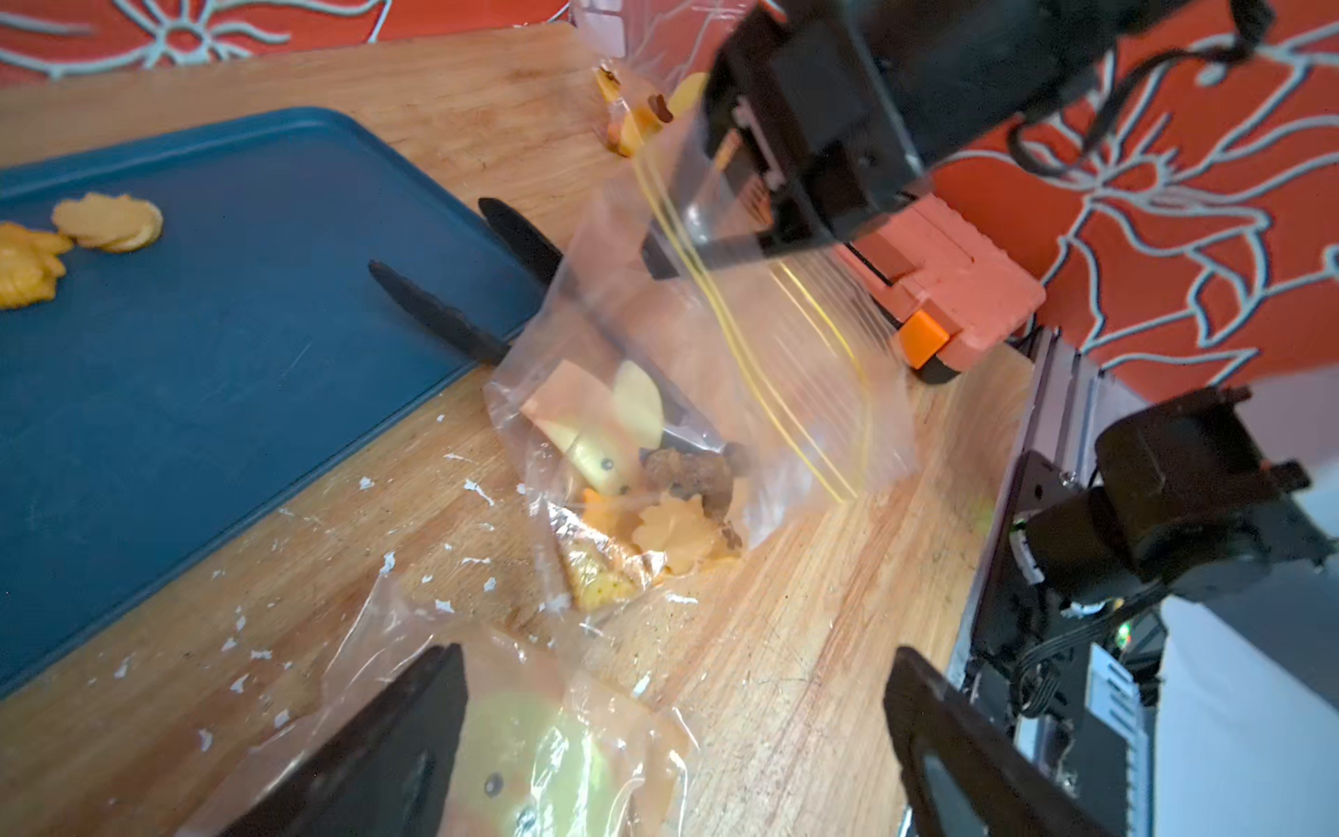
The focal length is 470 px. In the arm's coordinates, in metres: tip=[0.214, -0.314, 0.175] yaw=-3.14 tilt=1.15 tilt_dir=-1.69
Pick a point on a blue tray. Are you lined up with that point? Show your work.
Blue tray: at (220, 358)
Where the gripper would land if it went straight down: (586, 740)
Offset right in the image ≈ -0.220 m
Offset up in the image ≈ 0.157 m
Image right, in the arm's axes = (cos(yaw), sin(yaw)) = (cos(-3.14), sin(-3.14)) = (-1.000, -0.002)
Image up, in the arm's axes = (-sin(yaw), cos(yaw)) = (0.002, -1.000)
Move = offset right × image right + offset up × image up = -0.220 × (-1.000, -0.002) + 0.157 × (0.002, -1.000) = (0.220, -0.157) m
New position = tip + move = (0.214, -0.314) + (0.220, -0.157) = (0.434, -0.471) m
Length of the move = √(0.220² + (-0.157)²) = 0.270 m
Lined up (within 0.02 m)? 0.270 ≥ 0.02, so no
